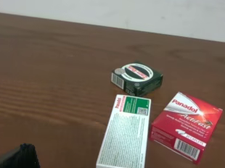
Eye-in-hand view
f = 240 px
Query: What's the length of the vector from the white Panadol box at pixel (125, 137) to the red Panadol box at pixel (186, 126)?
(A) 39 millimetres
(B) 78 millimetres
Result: B
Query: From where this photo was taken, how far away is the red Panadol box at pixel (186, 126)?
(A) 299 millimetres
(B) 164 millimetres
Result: A
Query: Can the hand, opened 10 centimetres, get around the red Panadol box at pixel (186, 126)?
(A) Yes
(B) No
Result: A
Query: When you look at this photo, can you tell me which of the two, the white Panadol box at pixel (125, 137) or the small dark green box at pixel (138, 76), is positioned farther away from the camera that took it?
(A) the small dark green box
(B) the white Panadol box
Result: A
